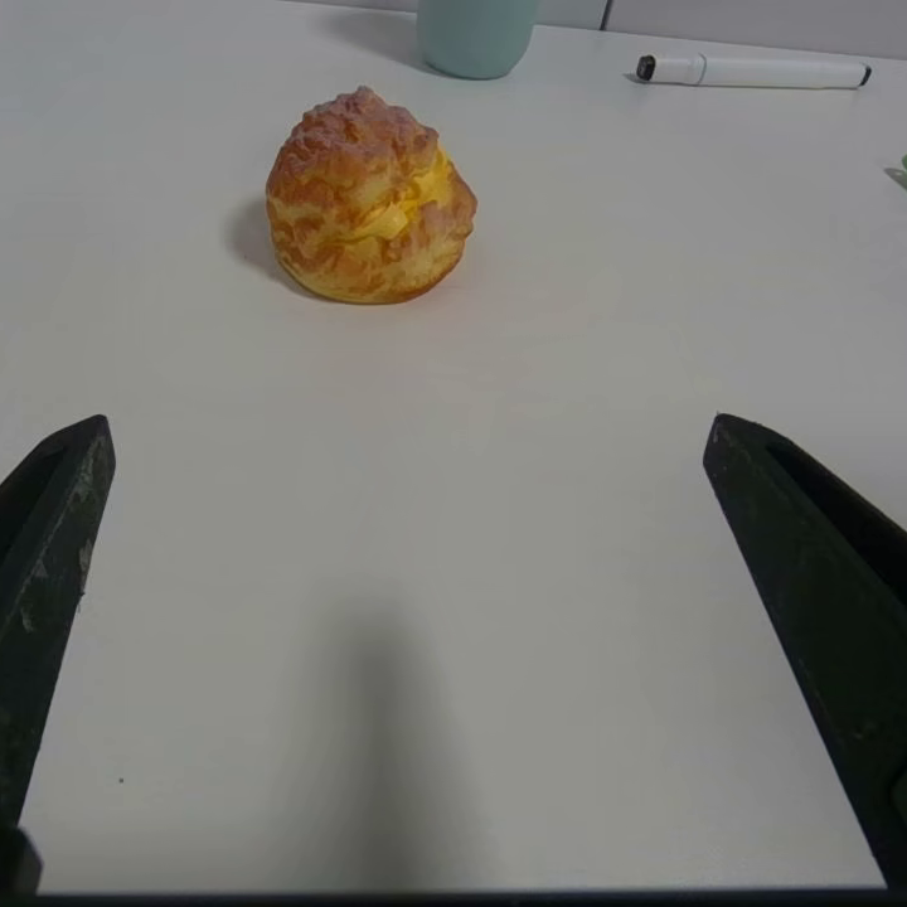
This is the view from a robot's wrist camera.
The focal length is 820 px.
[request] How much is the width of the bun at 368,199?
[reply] 0.076 m wide.
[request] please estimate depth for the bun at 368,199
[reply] Around 0.276 m.
